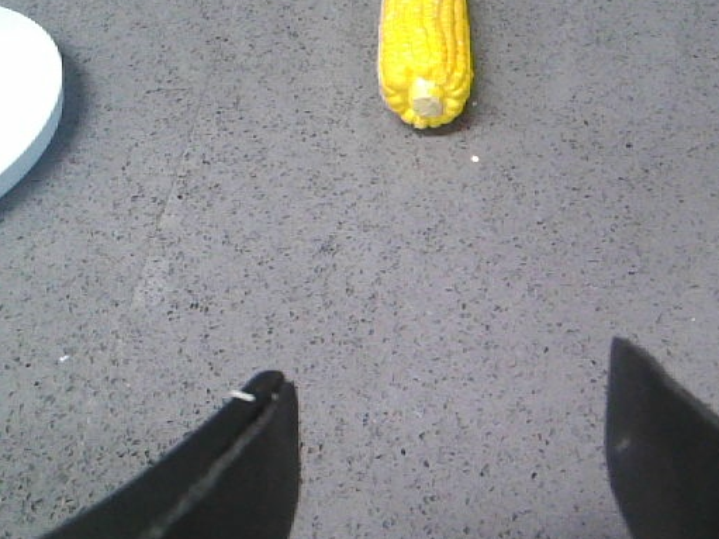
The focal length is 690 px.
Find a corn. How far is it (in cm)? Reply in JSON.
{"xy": [424, 28], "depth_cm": 35.6}
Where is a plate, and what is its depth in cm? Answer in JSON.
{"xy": [30, 66], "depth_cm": 39.0}
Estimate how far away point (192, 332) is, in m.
0.305
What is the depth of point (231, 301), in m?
0.315
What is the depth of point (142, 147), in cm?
37.0
